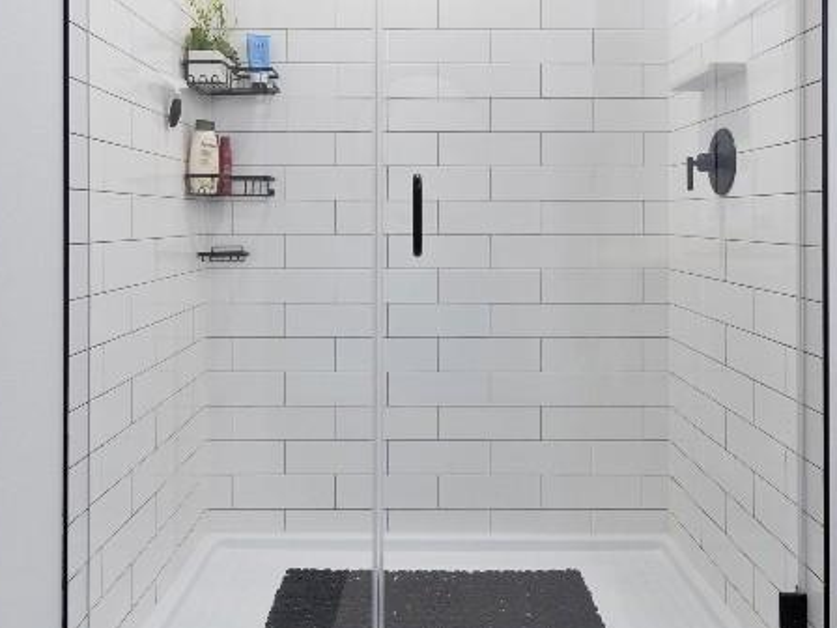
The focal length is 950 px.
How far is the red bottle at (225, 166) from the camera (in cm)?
216.8
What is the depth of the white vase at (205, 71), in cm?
215.2
